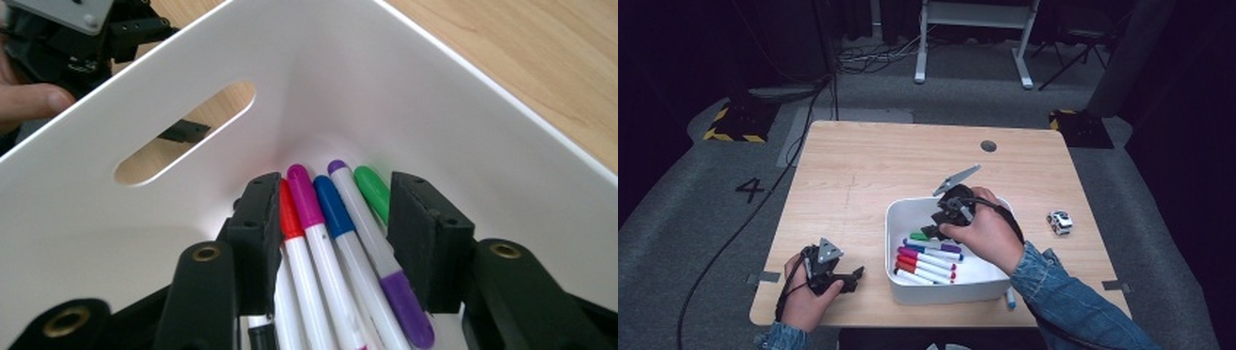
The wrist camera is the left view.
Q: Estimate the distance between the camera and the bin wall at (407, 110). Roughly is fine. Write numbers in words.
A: One hundred fifty-seven millimetres
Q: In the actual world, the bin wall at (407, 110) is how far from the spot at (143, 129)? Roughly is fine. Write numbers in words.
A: One hundred twenty-four millimetres
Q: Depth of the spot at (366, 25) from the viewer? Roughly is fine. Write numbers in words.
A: One hundred thirty-eight millimetres
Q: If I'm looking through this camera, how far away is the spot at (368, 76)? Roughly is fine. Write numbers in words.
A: One hundred sixty-five millimetres
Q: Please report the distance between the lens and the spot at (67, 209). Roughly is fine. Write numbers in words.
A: One hundred forty millimetres
